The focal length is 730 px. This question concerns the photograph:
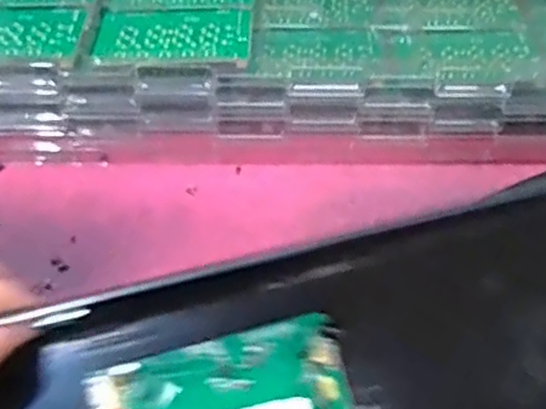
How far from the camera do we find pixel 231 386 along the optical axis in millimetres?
338

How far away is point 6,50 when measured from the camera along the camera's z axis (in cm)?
51.2

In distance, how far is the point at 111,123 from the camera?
1.700 feet

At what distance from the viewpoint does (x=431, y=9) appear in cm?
56.1

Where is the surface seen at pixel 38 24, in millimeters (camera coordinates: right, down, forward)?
(-166, -128, 529)

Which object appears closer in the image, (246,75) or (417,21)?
(246,75)

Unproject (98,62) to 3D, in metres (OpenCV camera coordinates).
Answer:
(-0.117, -0.097, 0.502)

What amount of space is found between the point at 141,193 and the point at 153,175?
1.7 cm

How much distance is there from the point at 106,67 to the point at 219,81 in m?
0.077

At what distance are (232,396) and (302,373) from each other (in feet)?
0.110

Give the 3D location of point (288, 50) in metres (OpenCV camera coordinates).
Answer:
(0.012, -0.113, 0.525)

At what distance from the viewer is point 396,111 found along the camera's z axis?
1.640 ft

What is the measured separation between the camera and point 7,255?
486 millimetres

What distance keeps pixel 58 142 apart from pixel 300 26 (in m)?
0.196

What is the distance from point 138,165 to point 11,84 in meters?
0.099

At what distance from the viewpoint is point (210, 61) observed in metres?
0.500

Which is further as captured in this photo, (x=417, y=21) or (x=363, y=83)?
(x=417, y=21)

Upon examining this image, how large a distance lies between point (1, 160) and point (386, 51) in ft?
0.942

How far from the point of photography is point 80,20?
53.4cm

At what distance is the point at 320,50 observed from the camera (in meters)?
0.526

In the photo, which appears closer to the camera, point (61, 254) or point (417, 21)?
point (61, 254)
